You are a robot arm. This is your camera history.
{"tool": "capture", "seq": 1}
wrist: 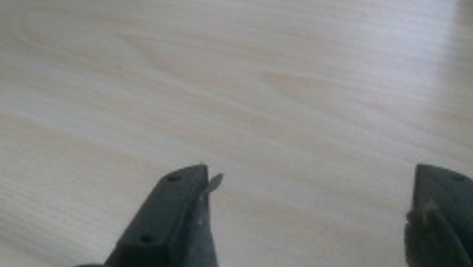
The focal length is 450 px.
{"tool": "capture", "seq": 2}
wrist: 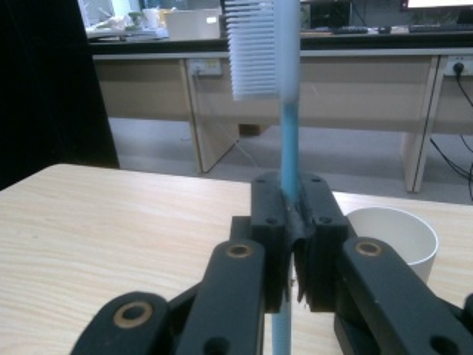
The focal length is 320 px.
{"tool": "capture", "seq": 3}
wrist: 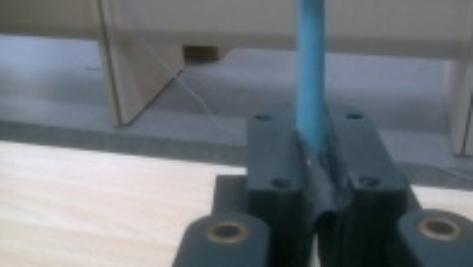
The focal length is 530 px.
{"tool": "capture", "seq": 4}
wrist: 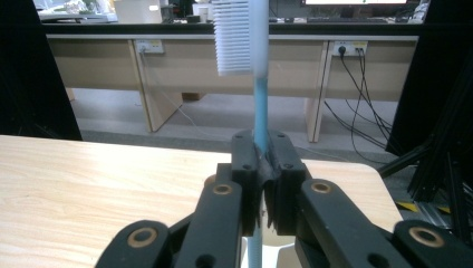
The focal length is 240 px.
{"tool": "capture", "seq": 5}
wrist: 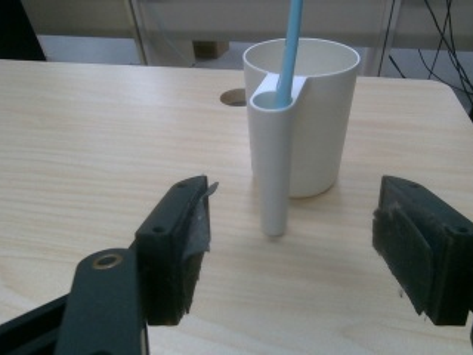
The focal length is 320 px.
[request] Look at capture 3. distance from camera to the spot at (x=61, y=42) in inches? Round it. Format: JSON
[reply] {"answer_in": 102}
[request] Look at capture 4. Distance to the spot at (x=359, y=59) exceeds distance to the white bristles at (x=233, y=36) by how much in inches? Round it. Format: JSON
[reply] {"answer_in": 46}
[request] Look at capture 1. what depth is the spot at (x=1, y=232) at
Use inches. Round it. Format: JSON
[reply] {"answer_in": 7}
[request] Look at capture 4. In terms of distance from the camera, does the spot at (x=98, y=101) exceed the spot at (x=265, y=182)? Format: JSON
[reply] {"answer": true}
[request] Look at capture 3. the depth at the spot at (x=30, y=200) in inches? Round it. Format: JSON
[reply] {"answer_in": 19}
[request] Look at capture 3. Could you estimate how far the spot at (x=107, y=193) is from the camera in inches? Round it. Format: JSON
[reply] {"answer_in": 19}
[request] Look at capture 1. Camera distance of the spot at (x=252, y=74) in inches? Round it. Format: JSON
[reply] {"answer_in": 9}
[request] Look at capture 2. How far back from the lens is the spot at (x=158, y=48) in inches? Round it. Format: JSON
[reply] {"answer_in": 49}
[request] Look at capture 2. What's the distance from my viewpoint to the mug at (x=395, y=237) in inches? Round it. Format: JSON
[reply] {"answer_in": 11}
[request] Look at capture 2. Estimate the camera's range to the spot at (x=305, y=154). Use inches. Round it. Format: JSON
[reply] {"answer_in": 77}
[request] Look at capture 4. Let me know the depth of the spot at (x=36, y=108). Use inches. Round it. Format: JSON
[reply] {"answer_in": 48}
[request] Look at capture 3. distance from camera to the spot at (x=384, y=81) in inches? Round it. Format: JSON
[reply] {"answer_in": 79}
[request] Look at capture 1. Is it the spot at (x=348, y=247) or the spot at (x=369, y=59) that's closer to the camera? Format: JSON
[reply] {"answer": "spot at (x=348, y=247)"}
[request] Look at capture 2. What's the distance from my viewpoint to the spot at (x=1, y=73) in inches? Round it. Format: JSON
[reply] {"answer_in": 48}
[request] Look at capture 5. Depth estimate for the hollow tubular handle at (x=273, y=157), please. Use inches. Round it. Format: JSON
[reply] {"answer_in": 7}
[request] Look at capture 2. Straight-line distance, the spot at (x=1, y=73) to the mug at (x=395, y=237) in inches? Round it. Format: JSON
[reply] {"answer_in": 56}
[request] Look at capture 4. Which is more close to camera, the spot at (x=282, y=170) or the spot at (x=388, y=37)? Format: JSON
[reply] {"answer": "spot at (x=282, y=170)"}
